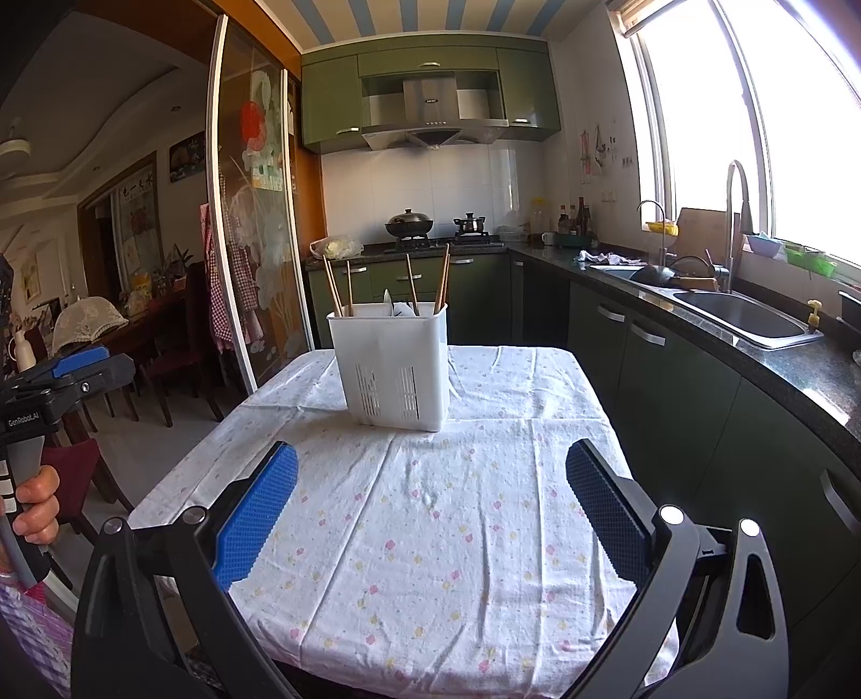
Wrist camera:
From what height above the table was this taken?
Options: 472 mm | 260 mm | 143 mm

260 mm

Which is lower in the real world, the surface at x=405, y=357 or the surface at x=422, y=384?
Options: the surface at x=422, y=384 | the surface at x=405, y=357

the surface at x=422, y=384

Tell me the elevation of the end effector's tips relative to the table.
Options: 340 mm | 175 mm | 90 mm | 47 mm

175 mm

